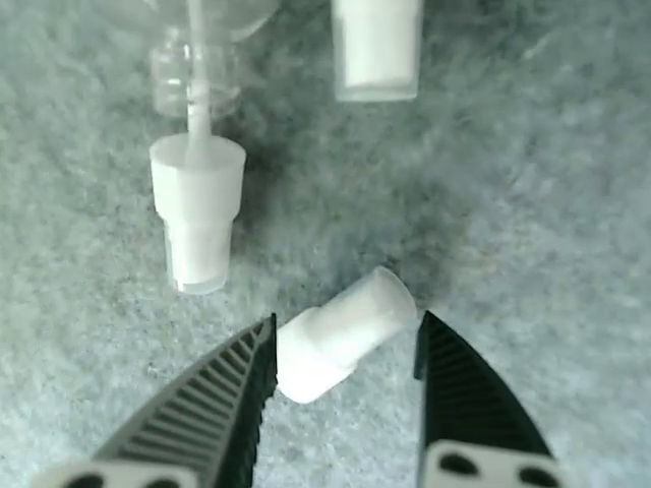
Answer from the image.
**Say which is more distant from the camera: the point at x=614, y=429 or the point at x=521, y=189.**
the point at x=614, y=429

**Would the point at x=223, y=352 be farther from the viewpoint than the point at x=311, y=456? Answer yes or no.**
no

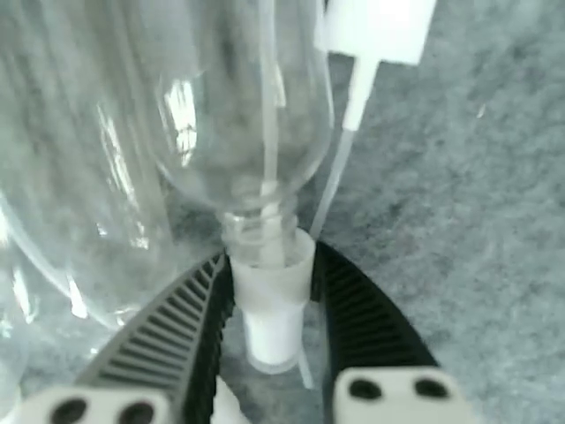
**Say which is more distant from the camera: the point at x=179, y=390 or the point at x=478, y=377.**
the point at x=478, y=377

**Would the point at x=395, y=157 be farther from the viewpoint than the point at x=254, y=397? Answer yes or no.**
no

